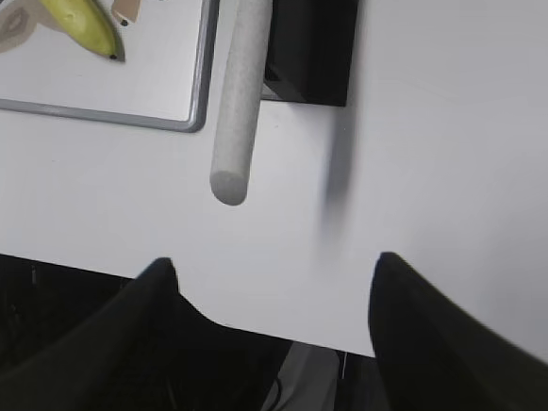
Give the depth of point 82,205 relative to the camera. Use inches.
15.7
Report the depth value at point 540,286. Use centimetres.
32.3
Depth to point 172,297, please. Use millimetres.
114
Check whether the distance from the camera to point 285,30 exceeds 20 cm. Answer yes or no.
yes
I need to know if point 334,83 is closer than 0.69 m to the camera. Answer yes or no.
yes
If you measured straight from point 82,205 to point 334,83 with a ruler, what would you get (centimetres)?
23.4
